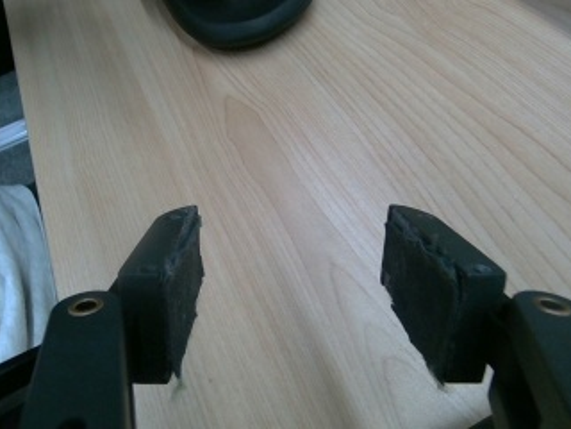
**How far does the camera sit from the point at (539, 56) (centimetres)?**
It's roughly 23.8 cm from the lens.

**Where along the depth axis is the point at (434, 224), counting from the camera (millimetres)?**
About 92 mm from the camera.

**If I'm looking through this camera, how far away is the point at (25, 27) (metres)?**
Approximately 0.304 m.

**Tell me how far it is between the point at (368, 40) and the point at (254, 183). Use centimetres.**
The distance is about 13.0 cm.

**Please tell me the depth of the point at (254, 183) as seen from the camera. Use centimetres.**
Estimated at 21.1 cm.

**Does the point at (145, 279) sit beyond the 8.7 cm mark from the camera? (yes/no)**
No

